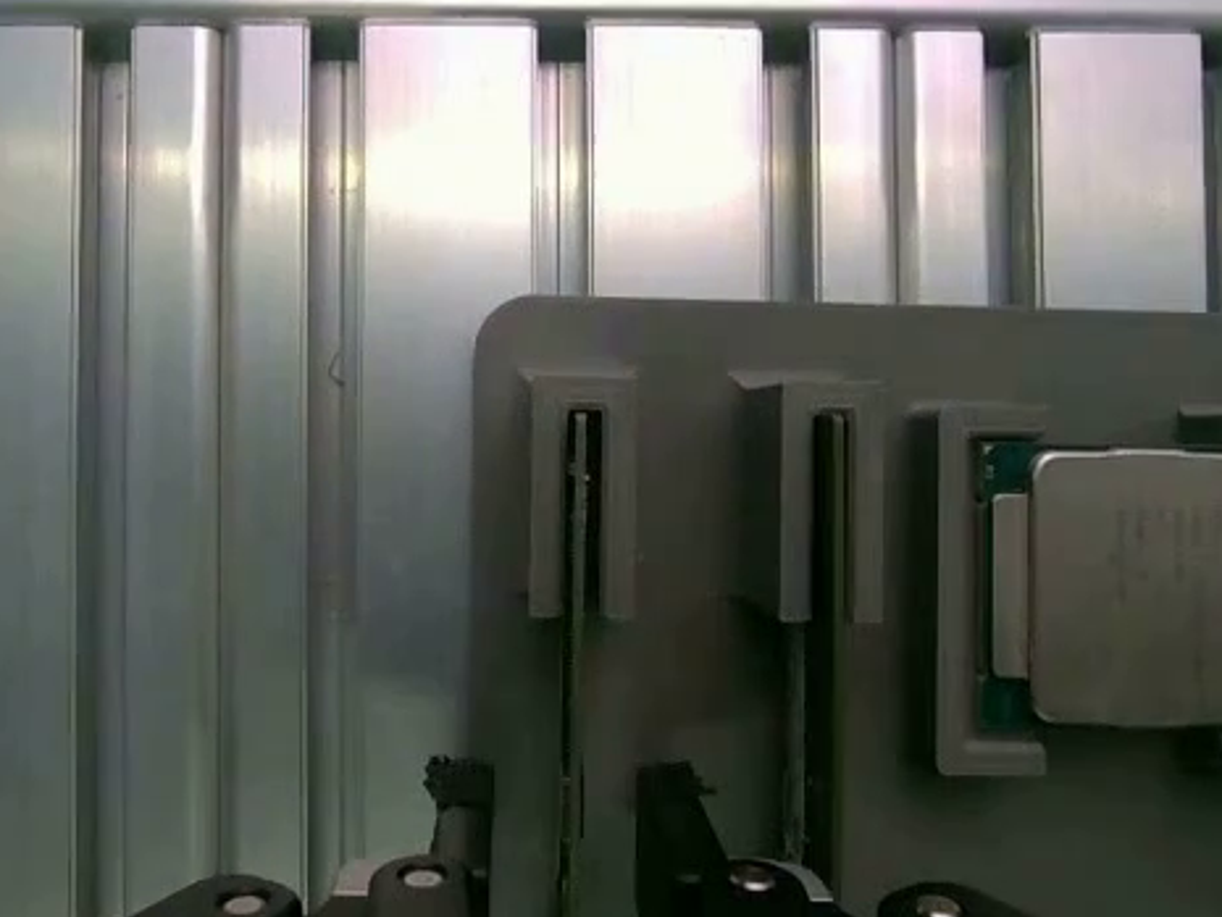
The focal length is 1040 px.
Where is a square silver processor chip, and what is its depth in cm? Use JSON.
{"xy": [1152, 539], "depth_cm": 16.0}
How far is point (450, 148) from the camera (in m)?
0.179
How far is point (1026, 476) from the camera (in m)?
0.162
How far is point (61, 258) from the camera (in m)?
0.177
